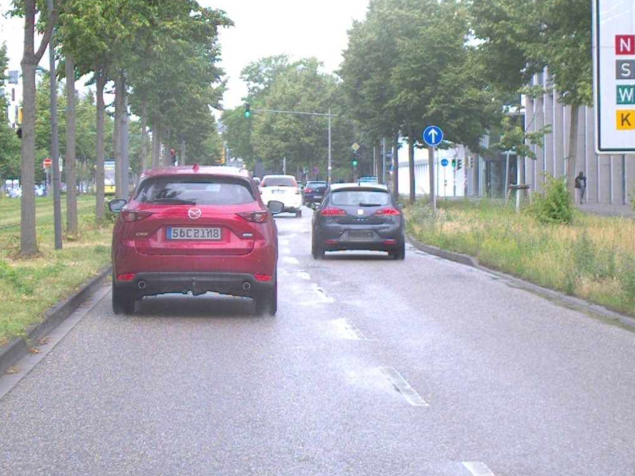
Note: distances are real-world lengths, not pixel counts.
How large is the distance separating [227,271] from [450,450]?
10.5 metres

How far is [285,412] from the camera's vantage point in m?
13.9

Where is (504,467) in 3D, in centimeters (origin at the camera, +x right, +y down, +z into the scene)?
(101, 123, 1156)

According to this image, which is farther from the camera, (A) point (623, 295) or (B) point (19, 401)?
(A) point (623, 295)

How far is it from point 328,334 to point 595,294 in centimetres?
718

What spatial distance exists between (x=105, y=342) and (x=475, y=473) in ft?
29.1

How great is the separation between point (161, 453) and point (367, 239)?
27858 millimetres

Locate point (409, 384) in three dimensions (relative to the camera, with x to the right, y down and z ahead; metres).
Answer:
(0.69, 1.09, 16.02)

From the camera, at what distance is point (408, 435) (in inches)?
505

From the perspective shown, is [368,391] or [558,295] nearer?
[368,391]

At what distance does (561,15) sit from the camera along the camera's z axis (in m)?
44.2

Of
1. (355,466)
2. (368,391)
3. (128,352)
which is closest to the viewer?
(355,466)

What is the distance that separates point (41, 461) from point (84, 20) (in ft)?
101

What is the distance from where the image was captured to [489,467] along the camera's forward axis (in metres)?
11.5

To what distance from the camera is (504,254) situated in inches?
1437

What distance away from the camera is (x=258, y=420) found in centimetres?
1336

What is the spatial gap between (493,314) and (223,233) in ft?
11.6

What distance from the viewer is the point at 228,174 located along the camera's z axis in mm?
22697

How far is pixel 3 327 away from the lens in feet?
60.3

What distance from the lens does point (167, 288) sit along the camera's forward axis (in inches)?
884

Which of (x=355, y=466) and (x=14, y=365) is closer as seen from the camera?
(x=355, y=466)

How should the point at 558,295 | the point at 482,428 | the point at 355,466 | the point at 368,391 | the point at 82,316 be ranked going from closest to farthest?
the point at 355,466 → the point at 482,428 → the point at 368,391 → the point at 82,316 → the point at 558,295

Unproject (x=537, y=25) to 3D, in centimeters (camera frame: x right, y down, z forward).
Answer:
(551, -530, 5345)
